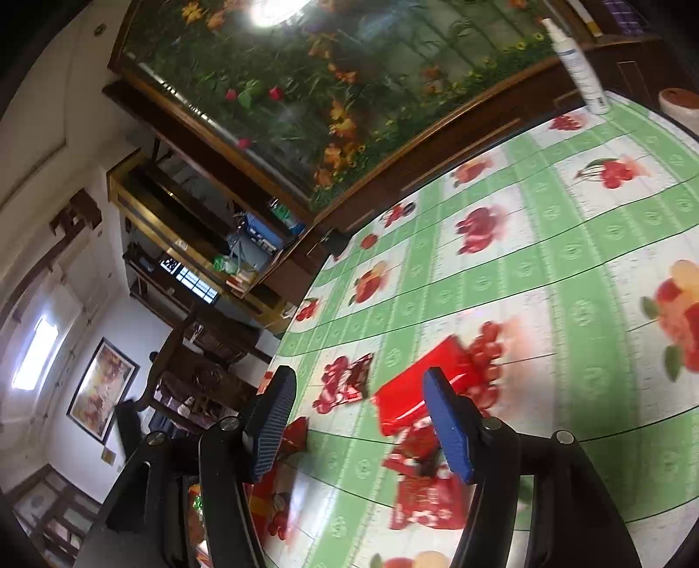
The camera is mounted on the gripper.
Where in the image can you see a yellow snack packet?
Yellow snack packet not found

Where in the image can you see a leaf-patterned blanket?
Leaf-patterned blanket not found

What's the distance to the small patterned packet at (349, 384) from the camera position? (Unit: m) No need to be exact.
Approximately 0.30 m

Compute the depth of point (526, 138) in camera coordinates. (Unit: m) No need to be exact.
Approximately 0.33 m

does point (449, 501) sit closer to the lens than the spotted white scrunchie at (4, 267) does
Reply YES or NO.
Not visible

Quick check: how far is point (503, 375) from point (553, 377)? (Unit: m) No need to be exact.
Approximately 0.04 m

Point to a flat red packet, then give the depth in m.
(410, 401), 0.21 m

